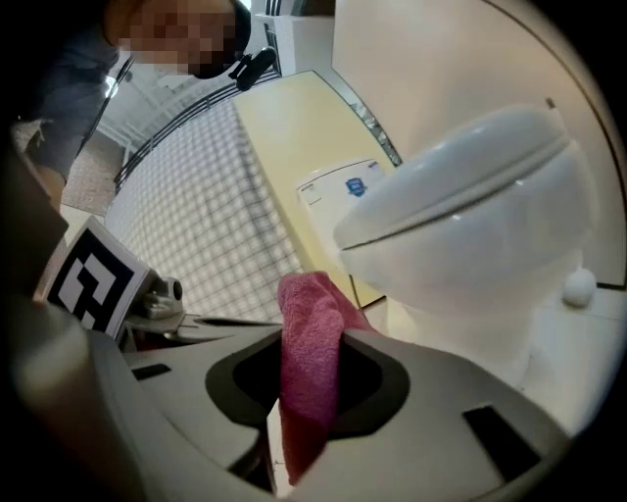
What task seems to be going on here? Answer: Probably wiping a toilet with a cloth
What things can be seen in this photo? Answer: A white toilet, a pink cloth in a gripper, a checked bed cover, a black and white marker, a pale yellow panel and part of a person.
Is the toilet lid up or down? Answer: Down
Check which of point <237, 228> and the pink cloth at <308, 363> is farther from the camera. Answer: Point <237, 228>
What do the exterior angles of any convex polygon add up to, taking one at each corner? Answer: They always add up to 360 degrees.
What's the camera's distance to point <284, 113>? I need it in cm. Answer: 70.3 cm
